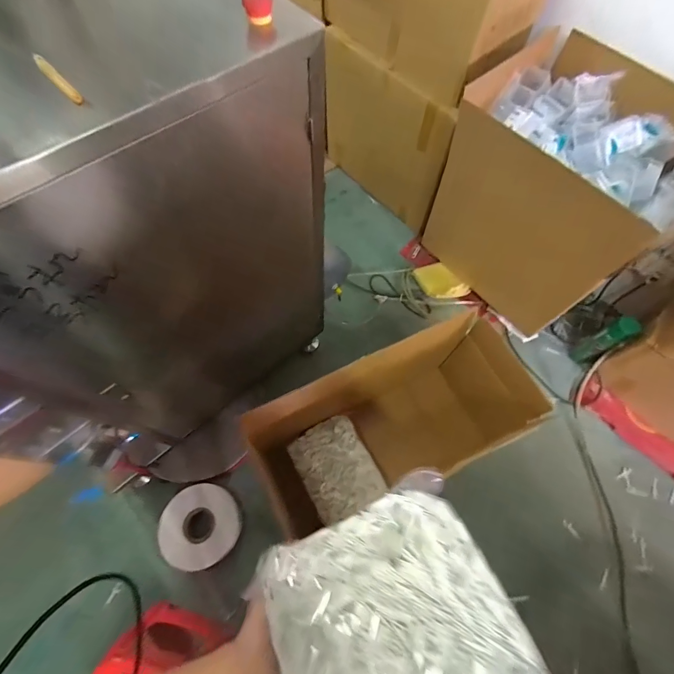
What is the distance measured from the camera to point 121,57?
26.55 inches

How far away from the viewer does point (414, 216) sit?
5.178ft

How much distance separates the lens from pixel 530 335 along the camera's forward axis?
1.343 meters

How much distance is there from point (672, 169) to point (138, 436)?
1639 mm

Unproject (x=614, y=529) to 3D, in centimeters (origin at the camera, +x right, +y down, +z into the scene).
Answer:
(90.8, 63.1, 116.1)

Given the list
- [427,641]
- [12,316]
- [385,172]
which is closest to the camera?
[427,641]

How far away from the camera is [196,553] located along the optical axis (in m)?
1.045

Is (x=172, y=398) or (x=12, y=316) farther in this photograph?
(x=172, y=398)

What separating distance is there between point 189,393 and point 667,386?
1.490 m

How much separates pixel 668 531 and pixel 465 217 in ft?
4.211

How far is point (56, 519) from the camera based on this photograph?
3.531ft

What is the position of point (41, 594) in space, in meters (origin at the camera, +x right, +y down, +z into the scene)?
(-0.838, 0.731, 1.006)

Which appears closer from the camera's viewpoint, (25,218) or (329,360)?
(25,218)

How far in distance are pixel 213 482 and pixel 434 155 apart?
1330mm

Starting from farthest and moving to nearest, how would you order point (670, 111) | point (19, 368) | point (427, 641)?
point (670, 111)
point (19, 368)
point (427, 641)

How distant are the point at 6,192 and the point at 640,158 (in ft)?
4.349

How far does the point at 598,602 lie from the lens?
43.00 inches

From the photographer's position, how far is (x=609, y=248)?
2.967ft

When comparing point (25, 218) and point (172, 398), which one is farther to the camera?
point (172, 398)

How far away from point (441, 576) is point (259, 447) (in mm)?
634

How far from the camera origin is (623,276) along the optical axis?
128.6 cm

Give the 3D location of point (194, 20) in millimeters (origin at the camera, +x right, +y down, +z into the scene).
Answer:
(-302, -669, 751)

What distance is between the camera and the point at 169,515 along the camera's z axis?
3.463 feet
